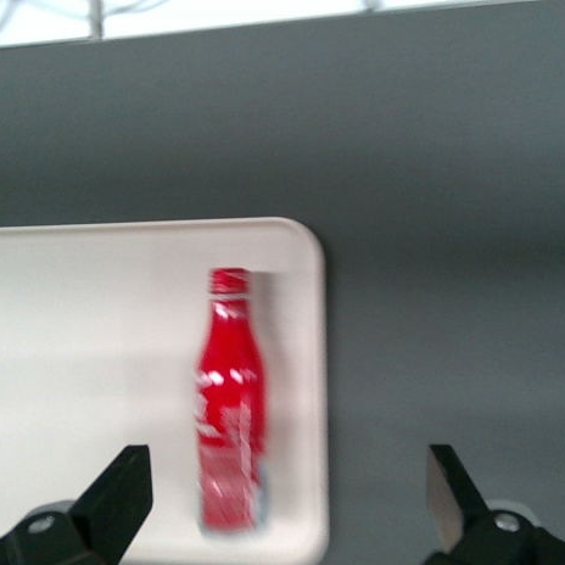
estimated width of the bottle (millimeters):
47
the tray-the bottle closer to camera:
bottle
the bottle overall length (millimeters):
190
